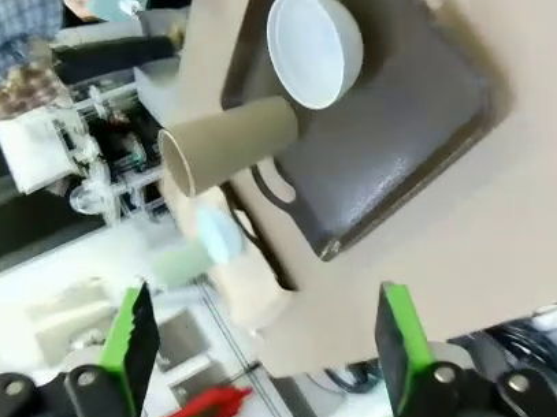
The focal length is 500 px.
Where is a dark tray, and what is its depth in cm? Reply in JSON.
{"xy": [415, 134], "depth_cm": 45.5}
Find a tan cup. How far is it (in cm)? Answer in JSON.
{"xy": [225, 142], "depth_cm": 56.0}
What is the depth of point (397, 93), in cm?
45.4
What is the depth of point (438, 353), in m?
0.105
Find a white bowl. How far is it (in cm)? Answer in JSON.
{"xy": [312, 48], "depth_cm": 50.0}
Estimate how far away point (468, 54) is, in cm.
36.8
